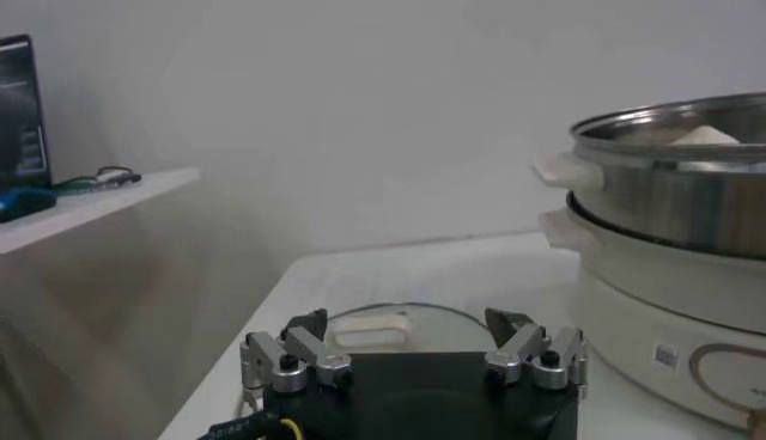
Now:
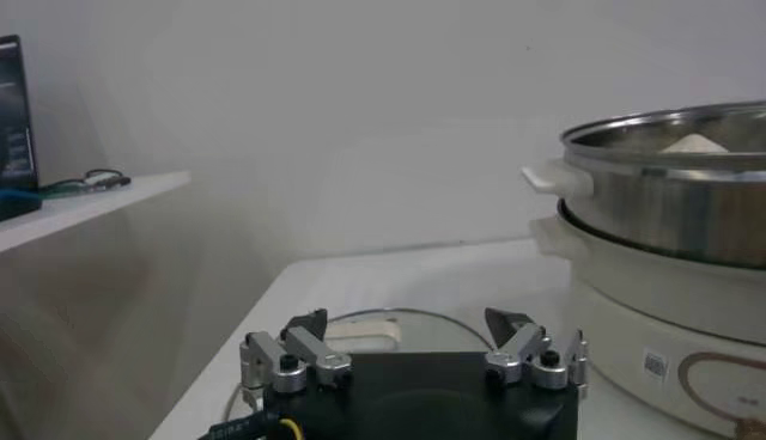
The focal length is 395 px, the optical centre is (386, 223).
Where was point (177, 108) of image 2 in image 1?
[185, 105]
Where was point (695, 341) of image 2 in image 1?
[706, 332]
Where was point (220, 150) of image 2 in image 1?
[229, 146]
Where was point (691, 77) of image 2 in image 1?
[701, 67]
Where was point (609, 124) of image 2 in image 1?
[619, 117]
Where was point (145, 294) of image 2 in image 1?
[156, 290]
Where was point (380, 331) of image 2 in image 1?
[390, 325]
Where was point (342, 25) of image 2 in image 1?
[349, 20]
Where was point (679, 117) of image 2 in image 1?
[690, 109]
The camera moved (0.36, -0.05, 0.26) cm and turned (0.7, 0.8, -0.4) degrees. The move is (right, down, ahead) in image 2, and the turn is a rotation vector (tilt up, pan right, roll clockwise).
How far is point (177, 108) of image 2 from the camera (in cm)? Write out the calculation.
Same point in image 1: (185, 105)
Lens distortion: small
With the camera's turn undone = (185, 105) rotated by (-0.7, -0.8, 0.4) degrees = (180, 108)
Parallax in x = 180 - 177 = 3 px, too small to triangulate
Estimated depth ≈ 70.4 cm
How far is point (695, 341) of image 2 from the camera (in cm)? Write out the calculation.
Same point in image 1: (706, 332)
Lens distortion: small
With the camera's turn undone = (706, 332) rotated by (-0.7, -0.8, 0.4) degrees = (697, 338)
Parallax in y = 338 - 341 = -3 px, too small to triangulate
Estimated depth ≈ 27.3 cm
